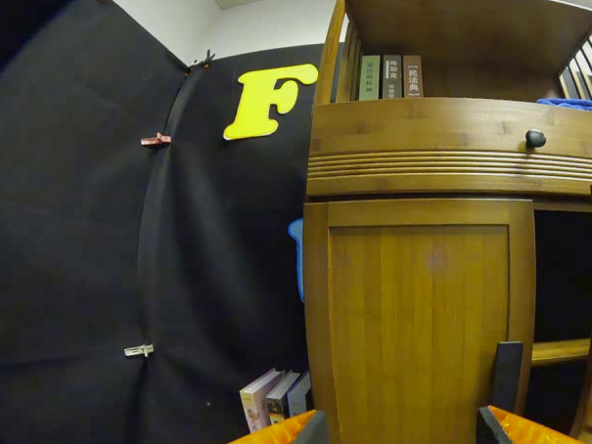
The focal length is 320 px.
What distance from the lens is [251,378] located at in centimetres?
81.8

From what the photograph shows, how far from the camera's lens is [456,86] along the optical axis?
0.702m

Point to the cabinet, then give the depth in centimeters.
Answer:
[423,153], 34.7 centimeters

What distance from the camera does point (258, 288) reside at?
0.851m

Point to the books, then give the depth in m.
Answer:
(387, 76), 0.621 m

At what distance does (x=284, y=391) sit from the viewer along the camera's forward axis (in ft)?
1.672

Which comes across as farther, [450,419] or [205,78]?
[205,78]

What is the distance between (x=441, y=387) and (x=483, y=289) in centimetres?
15.0

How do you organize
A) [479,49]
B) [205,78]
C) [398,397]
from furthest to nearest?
[205,78], [479,49], [398,397]

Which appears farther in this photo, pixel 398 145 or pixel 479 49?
pixel 479 49

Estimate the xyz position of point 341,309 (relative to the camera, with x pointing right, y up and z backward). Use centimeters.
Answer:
(5.1, -11.8, -35.6)

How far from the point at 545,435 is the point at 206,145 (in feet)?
3.453

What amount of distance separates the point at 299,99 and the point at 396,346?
0.870 meters

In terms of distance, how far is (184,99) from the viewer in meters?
1.018

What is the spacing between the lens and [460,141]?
0.332 metres

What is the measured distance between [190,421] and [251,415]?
515 mm

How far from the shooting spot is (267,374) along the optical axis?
616mm

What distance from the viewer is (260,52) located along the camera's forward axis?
1.041 m

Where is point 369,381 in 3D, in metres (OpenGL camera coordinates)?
(0.079, -0.223, -0.331)
